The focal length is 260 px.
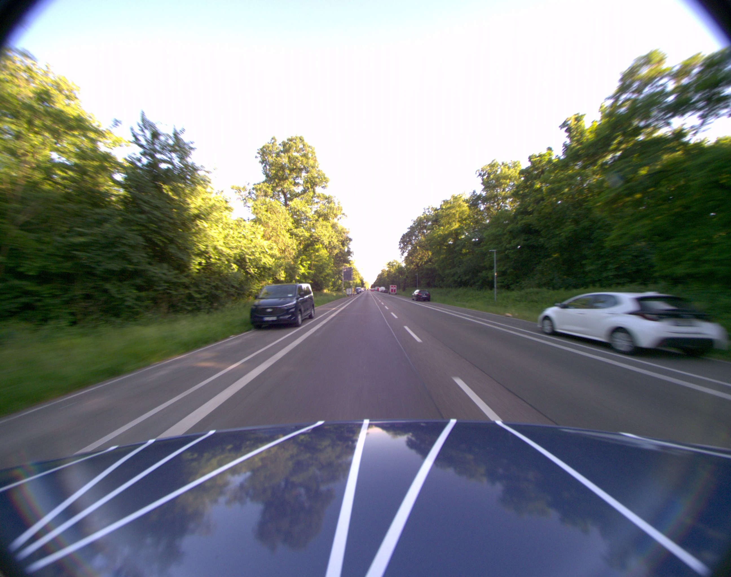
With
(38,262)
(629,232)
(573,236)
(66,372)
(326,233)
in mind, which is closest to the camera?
(66,372)

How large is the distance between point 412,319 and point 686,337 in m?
8.83

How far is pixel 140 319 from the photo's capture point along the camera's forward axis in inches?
457

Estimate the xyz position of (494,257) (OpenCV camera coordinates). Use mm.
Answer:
(14627, -3826, 29476)

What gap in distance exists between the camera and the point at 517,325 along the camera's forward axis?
37.4 feet

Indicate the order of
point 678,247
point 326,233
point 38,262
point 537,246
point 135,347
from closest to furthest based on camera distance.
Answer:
point 135,347 → point 38,262 → point 678,247 → point 537,246 → point 326,233

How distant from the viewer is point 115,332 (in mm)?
9522

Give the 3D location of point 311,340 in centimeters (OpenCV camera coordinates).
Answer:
(-187, 165, 861)

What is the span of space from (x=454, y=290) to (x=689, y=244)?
2893cm

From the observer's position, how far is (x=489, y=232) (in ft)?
95.9

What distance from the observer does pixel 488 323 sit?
11980 mm

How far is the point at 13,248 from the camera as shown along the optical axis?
30.7ft

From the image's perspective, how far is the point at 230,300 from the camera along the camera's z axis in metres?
18.0

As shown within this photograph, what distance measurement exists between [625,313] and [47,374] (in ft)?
40.6

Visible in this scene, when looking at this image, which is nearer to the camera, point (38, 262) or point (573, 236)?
point (38, 262)

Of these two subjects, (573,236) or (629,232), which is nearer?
(629,232)

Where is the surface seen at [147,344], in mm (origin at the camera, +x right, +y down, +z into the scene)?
(-6037, 1480, 7077)

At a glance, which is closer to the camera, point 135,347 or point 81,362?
point 81,362

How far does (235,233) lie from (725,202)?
25667 mm

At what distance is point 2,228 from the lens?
8.78m

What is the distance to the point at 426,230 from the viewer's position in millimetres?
70327

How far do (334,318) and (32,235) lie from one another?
42.1ft

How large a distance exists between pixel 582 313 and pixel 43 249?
18.8 metres
